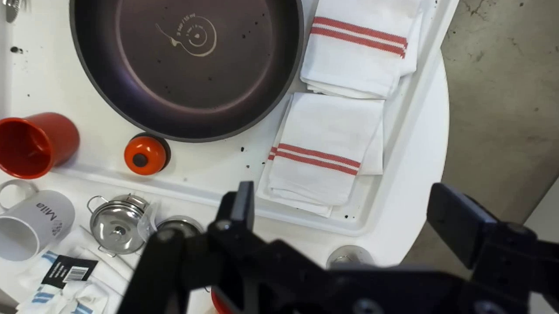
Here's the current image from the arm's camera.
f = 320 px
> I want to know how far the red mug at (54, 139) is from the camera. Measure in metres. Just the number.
0.473
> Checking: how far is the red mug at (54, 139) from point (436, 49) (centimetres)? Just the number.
57.8
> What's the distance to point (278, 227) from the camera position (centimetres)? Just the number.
59.0
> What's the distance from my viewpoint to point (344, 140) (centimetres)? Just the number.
51.6
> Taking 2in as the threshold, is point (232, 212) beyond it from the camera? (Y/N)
Y.
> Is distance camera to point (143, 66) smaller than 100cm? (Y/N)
Y.
